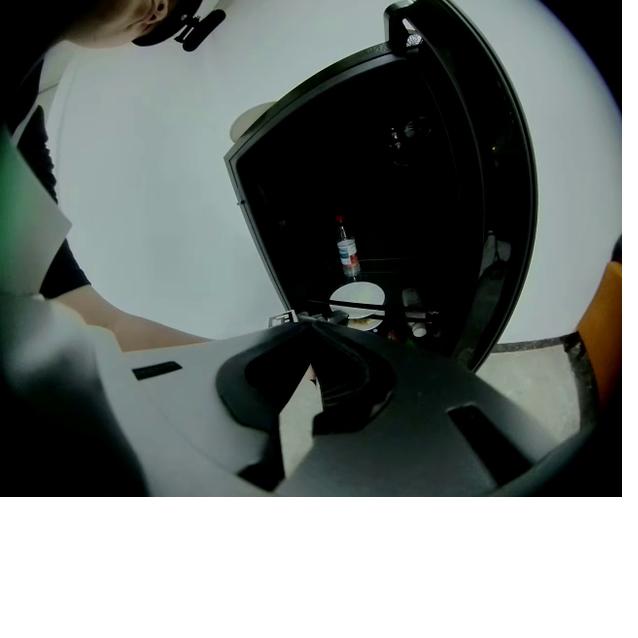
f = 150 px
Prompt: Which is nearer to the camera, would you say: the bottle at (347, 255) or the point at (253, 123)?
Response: point at (253, 123)

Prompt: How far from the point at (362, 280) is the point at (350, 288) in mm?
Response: 148

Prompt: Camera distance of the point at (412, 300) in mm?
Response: 404

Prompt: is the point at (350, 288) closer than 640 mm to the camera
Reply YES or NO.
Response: YES

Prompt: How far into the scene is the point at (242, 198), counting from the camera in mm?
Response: 269

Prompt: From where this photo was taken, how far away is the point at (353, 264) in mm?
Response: 494

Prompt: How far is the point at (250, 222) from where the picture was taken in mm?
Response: 287

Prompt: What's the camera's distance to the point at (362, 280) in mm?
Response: 547

